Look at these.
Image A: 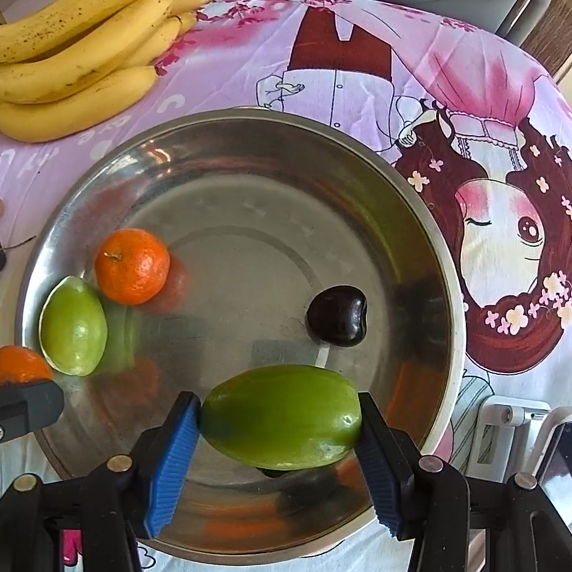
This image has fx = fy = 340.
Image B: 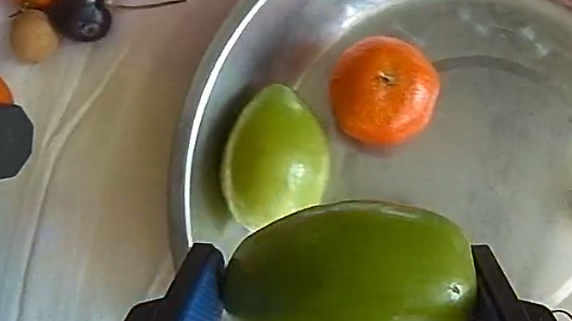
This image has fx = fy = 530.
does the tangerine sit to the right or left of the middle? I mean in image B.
right
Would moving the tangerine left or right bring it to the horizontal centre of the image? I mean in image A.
right
